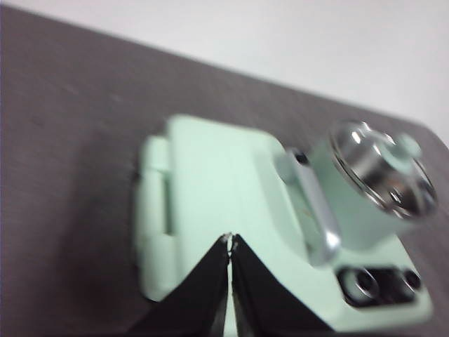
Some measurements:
1. Where does the mint-green small steamer @ x=351, y=203 sit laterally compared with the fingertips? Roughly is fine.
For the mint-green small steamer @ x=351, y=203: 136mm to the right.
2. I'm aiming for the flat mint-green griddle @ x=211, y=190: left or right from here?
Going by the photo, left.
3. In the approach direction, what's the distance between the fingertips and the flat mint-green griddle @ x=211, y=190? Roughly is fine.
Around 197mm forward.
4. How far away along the pointing direction is the mint-green small steamer @ x=351, y=203 from the gripper fingertips? Roughly is fine.
Around 220mm forward.
